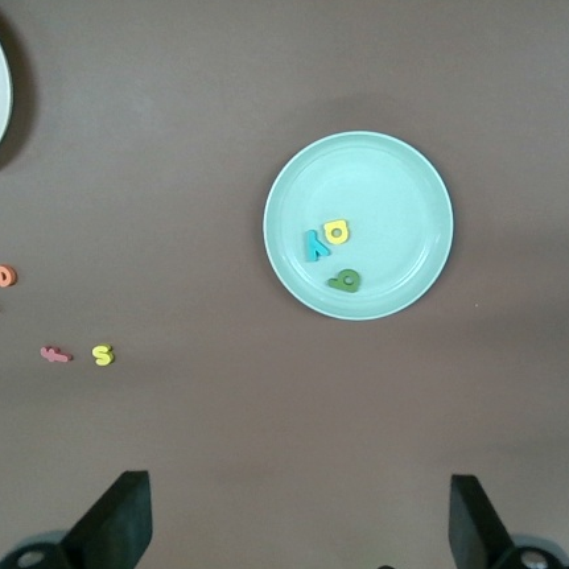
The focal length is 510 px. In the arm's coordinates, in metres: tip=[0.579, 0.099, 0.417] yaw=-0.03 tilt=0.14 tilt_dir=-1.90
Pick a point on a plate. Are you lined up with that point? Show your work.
Plate: pixel (363, 268)
Spot straight below the gripper: (340, 260)
Error right in the image ≈ 0.025 m
Error up in the image ≈ -0.009 m
Image right, in the arm's axes = (cos(yaw), sin(yaw)) = (cos(-0.03), sin(-0.03)) = (1.000, -0.030)
Image up, in the arm's axes = (-sin(yaw), cos(yaw)) = (0.030, 1.000)
Move = error right × image right + error up × image up = 0.025 × (1.000, -0.030) + (-0.009) × (0.030, 1.000) = (0.025, -0.010) m
New position = tip + move = (0.579, 0.099) + (0.025, -0.010) = (0.604, 0.089) m
Distance to move = √(0.025² + (-0.010)²) = 0.027 m
Lined up (within 0.02 m)? 0.027 ≥ 0.02, so no
